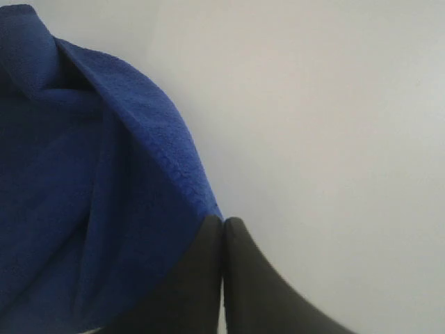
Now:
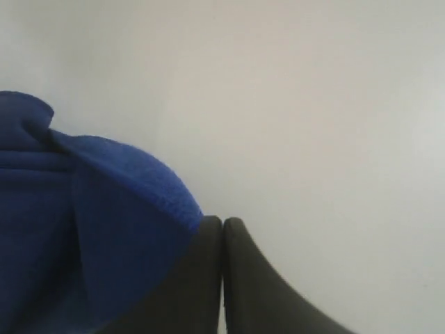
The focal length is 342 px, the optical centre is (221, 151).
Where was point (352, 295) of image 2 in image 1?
[387, 262]
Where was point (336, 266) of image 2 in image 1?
[369, 226]
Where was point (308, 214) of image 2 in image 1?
[335, 162]
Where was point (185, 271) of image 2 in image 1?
on the gripper
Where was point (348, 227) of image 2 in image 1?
[386, 179]
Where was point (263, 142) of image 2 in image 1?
[279, 70]
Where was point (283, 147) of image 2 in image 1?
[305, 77]
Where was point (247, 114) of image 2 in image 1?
[259, 33]
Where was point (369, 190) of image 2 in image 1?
[416, 133]
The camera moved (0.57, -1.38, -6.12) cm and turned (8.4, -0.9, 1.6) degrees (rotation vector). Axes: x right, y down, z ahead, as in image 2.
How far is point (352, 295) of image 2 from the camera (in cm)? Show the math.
In image 1: (387, 262)
Lens distortion: small
Corrected for the turn = (387, 262) rotated by (-8.4, 0.9, -1.6) degrees = (408, 317)
Disparity in x = 408 − 352 = 56 px
Pixels from centre = 408 − 221 = 187 px
Depth = (focal length × move right − pixels from centre × move ahead) ÷ disparity = (342 × 0.57 − 187 × (-6.12)) ÷ 56 = (194.94 − (-1144.44)) ÷ 56 = 1339.38 ÷ 56 = 23.9 cm
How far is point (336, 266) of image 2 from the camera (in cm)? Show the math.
In image 1: (369, 226)
Lens distortion: small
Corrected for the turn = (369, 226) rotated by (-8.4, 0.9, -1.6) degrees = (385, 277)
Disparity in x = 385 − 336 = 49 px
Pixels from centre = 385 − 221 = 164 px
Depth = (focal length × move right − pixels from centre × move ahead) ÷ disparity = (342 × 0.57 − 164 × (-6.12)) ÷ 49 = (194.94 − (-1003.68)) ÷ 49 = 1198.62 ÷ 49 = 24.5 cm
